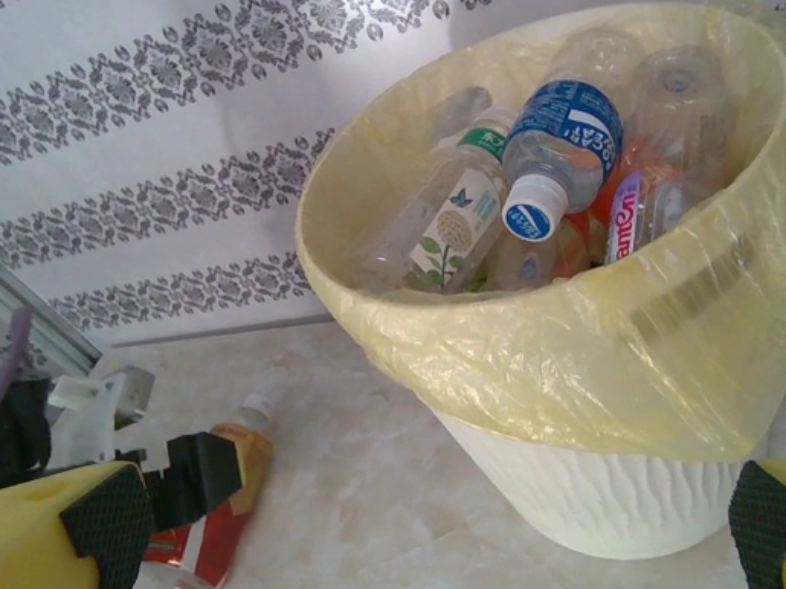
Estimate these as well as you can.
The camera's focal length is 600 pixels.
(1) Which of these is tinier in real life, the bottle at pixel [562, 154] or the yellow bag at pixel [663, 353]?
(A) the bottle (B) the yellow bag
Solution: A
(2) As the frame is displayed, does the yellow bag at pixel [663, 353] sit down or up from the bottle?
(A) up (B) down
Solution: B
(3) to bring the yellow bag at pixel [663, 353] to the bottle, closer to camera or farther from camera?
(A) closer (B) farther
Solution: B
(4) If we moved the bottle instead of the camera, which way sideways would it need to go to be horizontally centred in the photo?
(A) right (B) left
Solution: B
